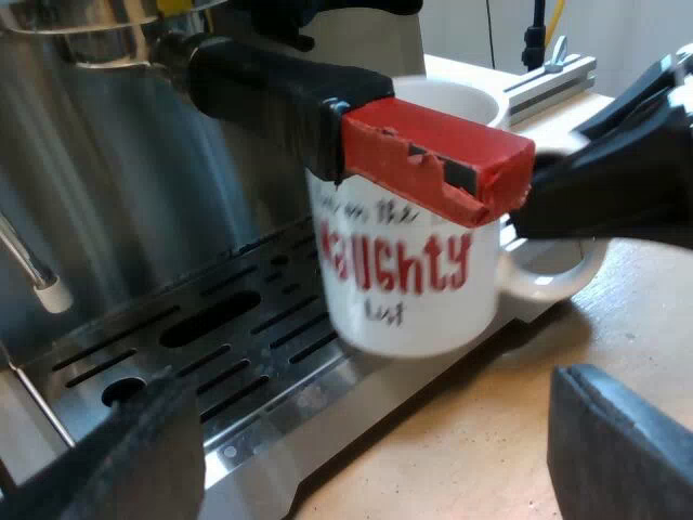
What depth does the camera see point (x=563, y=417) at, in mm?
111 mm
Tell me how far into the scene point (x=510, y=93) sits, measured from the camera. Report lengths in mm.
630 mm
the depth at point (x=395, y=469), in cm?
31.2 cm
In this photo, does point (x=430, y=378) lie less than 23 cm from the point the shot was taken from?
no
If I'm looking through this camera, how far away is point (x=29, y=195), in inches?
11.3 in
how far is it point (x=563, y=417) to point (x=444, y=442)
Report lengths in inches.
8.7 in
